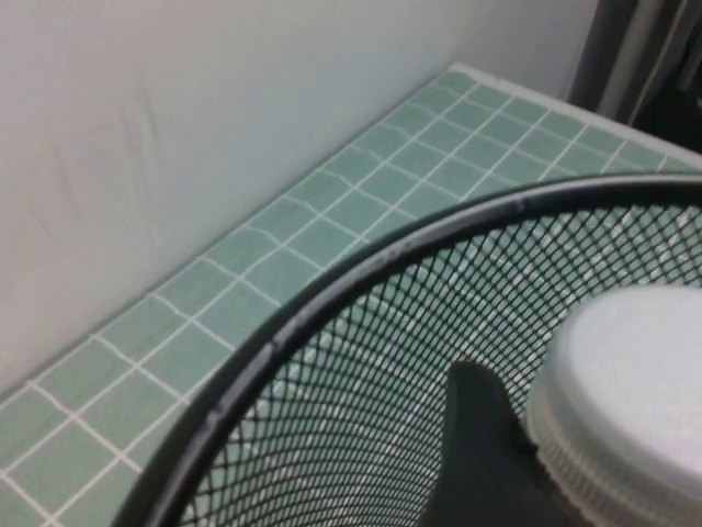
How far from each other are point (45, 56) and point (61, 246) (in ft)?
0.392

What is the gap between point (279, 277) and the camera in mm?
473

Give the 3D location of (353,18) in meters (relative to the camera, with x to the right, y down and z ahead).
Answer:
(0.005, -0.196, 0.513)

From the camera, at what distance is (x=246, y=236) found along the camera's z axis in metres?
0.499

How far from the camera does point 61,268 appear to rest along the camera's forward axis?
40.7 centimetres

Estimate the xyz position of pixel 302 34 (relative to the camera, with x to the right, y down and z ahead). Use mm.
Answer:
(-32, -169, 472)

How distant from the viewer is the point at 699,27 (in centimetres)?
98.1

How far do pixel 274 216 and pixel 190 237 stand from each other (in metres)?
0.067

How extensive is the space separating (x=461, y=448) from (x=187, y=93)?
375 mm

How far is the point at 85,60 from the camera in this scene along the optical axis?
0.338 m

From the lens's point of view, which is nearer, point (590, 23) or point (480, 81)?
point (480, 81)

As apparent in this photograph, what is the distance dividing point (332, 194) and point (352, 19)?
5.32 inches

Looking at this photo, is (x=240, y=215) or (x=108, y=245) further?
(x=240, y=215)

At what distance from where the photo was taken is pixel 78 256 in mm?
414

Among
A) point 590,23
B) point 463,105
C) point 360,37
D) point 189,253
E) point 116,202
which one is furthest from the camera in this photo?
point 590,23

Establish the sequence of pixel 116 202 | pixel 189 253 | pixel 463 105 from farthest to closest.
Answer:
pixel 463 105 > pixel 189 253 > pixel 116 202

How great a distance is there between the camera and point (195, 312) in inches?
17.60

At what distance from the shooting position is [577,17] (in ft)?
2.961

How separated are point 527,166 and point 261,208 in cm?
23.3

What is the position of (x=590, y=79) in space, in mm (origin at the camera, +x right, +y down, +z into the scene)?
(372, -295, 1020)

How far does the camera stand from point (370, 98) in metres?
0.603

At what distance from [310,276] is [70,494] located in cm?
20.5

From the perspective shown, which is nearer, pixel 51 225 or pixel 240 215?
pixel 51 225
